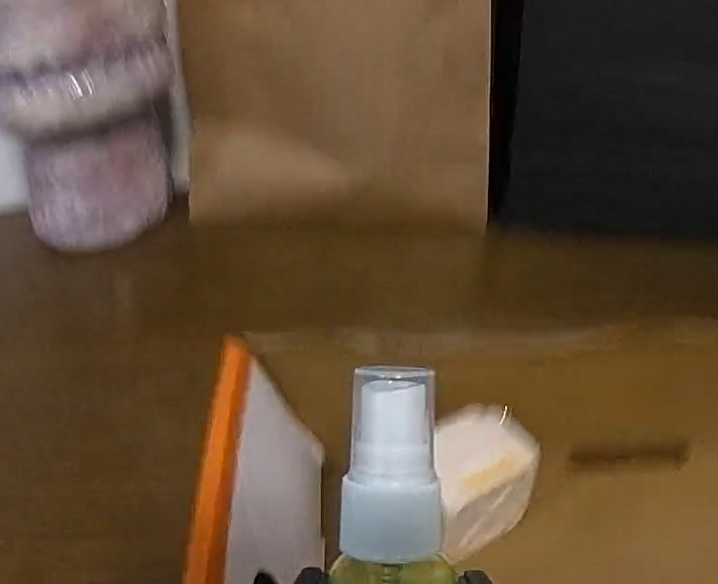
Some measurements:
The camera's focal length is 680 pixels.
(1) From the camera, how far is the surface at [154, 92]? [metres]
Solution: The surface at [154, 92] sits about 0.424 m away.
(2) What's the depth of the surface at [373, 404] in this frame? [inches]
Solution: Approximately 5.3 in.
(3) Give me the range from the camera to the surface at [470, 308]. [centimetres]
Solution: That's 38.3 cm.
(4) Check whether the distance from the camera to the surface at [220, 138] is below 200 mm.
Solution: No.
